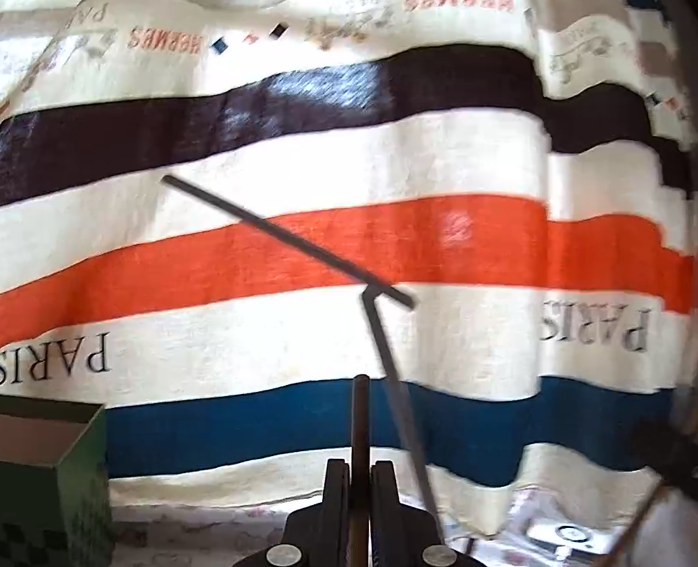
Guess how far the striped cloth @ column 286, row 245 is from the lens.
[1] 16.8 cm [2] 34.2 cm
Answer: 2
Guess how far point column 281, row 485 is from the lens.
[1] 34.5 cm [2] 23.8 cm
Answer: 1
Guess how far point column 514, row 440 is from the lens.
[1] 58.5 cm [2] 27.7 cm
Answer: 2
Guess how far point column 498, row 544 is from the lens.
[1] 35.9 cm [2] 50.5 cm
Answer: 1
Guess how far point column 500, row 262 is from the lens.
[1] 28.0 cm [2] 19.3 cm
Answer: 1
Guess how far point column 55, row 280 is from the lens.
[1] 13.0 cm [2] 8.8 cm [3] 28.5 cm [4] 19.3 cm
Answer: 3
